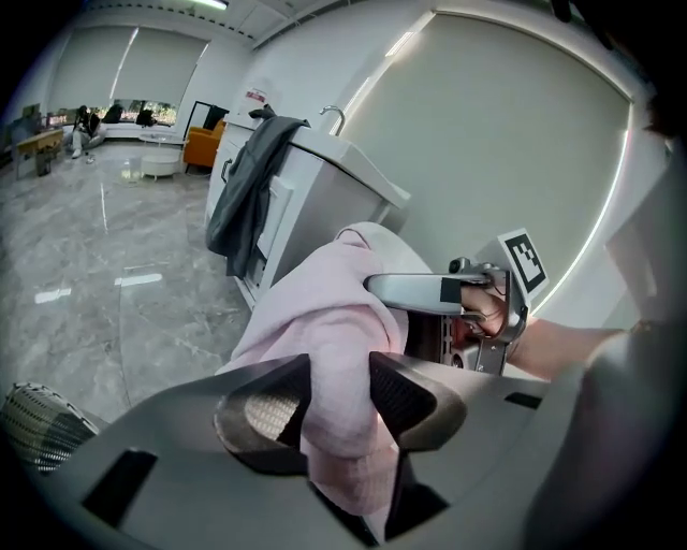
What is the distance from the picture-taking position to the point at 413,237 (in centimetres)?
77.4

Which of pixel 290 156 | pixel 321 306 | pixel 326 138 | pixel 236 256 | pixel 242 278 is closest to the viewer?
pixel 321 306

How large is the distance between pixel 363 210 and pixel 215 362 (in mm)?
808

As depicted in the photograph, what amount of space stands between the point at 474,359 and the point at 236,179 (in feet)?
1.970

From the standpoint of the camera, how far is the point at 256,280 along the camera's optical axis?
571 millimetres

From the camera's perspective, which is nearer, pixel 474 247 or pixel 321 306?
pixel 321 306

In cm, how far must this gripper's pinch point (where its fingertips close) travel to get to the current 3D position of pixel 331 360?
2.0

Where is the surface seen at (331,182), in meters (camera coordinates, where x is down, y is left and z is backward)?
(-0.212, 0.018, -0.335)

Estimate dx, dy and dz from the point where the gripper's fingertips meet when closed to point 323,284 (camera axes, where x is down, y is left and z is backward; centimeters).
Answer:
(-4.7, 2.0, -1.8)

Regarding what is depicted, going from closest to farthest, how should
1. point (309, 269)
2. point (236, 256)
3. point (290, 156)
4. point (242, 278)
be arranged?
point (309, 269)
point (290, 156)
point (236, 256)
point (242, 278)

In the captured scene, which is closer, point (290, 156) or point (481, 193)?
point (290, 156)

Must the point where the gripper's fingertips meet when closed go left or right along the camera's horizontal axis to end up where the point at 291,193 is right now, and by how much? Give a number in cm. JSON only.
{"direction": "left", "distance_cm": 12.1}

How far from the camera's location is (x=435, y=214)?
694 millimetres

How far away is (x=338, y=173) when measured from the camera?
0.327m

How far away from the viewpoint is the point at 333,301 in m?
0.106

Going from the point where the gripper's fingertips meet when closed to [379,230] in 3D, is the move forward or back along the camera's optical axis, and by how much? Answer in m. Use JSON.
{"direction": "forward", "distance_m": 0.232}

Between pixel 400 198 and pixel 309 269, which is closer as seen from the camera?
pixel 309 269

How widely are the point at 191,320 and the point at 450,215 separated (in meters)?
1.266

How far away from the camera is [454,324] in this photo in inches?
5.81

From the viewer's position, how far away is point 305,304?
10.7 centimetres

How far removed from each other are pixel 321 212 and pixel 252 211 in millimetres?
203

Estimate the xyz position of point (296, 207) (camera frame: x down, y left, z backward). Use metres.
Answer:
(-0.157, 0.097, -0.350)

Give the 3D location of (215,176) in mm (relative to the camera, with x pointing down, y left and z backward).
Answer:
(-588, 733, -731)

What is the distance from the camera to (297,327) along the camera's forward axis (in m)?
0.106

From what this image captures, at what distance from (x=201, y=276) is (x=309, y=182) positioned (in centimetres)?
81.5

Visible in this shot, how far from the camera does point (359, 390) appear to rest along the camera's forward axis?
90 mm
